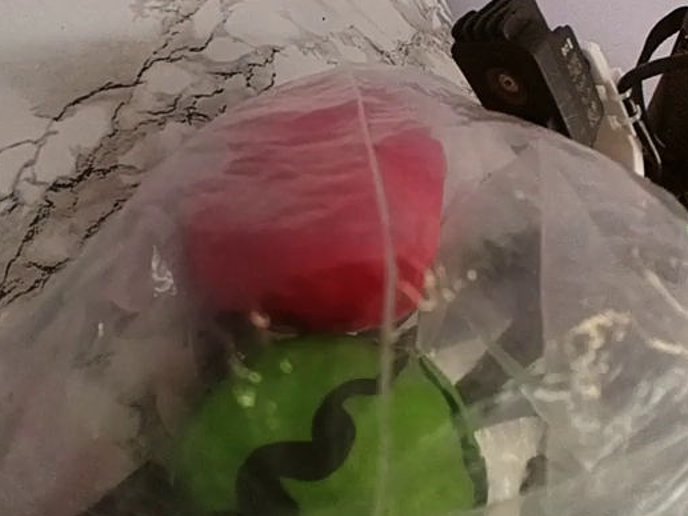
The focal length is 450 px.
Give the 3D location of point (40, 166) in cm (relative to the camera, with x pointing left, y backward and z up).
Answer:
(8.5, -10.4, 2.5)

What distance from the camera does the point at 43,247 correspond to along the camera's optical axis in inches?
3.99

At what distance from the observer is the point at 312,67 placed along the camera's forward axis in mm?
222

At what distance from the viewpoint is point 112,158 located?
12.4cm

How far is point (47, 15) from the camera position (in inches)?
4.29

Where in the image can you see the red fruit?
(314, 212)

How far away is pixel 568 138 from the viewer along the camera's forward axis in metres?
0.119

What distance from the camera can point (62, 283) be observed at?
10.4 centimetres

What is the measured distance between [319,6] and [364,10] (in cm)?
6.5

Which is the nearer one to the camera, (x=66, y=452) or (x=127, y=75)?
(x=66, y=452)

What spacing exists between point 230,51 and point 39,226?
4.50 inches

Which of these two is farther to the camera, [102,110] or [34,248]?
[102,110]

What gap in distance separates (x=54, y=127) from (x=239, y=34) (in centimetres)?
10.4

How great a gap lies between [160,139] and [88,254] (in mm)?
49

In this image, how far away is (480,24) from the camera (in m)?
0.116

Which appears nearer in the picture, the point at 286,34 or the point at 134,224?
the point at 134,224

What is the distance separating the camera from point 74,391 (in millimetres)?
92

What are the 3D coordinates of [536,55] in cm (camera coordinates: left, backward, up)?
(-5.2, -10.5, 5.4)
